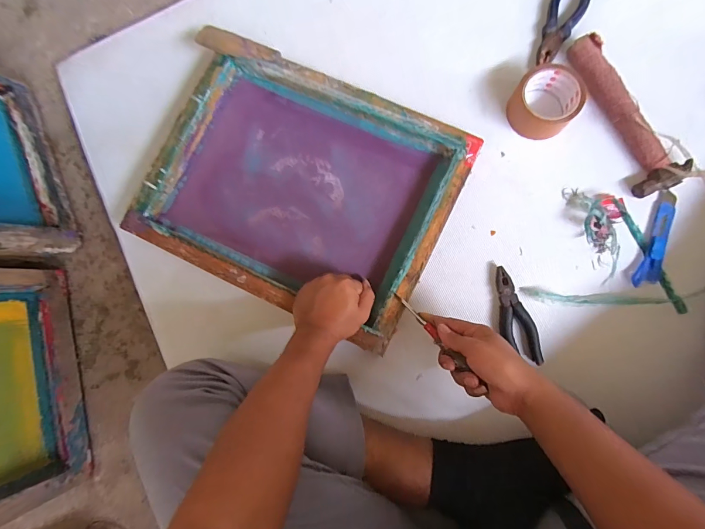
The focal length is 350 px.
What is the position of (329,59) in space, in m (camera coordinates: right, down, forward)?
(-0.038, -0.348, 0.598)

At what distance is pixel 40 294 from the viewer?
59.4 centimetres

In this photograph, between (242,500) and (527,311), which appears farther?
(527,311)

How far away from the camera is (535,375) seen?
1.276ft

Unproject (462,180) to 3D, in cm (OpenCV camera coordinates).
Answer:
(16.4, -12.5, 52.2)

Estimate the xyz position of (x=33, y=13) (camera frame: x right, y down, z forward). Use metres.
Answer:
(-0.622, -0.488, 0.684)

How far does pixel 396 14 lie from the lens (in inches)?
23.24

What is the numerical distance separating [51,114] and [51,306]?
36.3cm

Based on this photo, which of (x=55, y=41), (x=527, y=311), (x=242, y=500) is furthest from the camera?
(x=55, y=41)

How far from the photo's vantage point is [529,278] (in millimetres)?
532

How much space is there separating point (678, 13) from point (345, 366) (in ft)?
2.456

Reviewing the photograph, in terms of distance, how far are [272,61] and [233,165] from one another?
0.174 meters

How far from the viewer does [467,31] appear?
572 millimetres

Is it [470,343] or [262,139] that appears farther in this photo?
[262,139]

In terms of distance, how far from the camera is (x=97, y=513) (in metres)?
0.572

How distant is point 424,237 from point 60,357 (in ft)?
2.080

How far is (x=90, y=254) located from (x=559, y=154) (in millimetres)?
811

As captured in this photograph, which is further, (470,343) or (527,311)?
(527,311)

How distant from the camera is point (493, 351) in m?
0.406

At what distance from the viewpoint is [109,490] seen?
0.581m

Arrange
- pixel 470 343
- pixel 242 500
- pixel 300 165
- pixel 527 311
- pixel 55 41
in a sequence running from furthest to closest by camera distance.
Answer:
pixel 55 41
pixel 300 165
pixel 527 311
pixel 470 343
pixel 242 500

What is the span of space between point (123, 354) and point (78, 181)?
1.095ft

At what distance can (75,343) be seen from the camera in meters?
0.608
